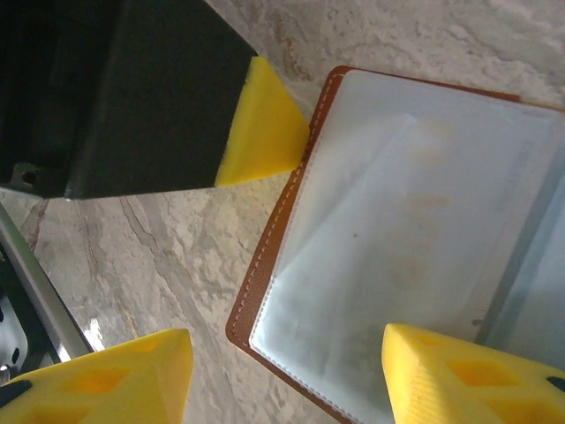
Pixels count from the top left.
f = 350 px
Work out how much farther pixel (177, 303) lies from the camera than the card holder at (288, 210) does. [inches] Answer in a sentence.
Along the optical axis, pixel (177, 303) is offset behind the card holder at (288, 210) by 1.1 inches.
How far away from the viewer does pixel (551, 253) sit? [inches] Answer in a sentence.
From the lens, pixel (551, 253) is about 3.3 inches away.
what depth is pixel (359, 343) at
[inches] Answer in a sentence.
Pixel (359, 343) appears at a camera distance of 4.1 inches.
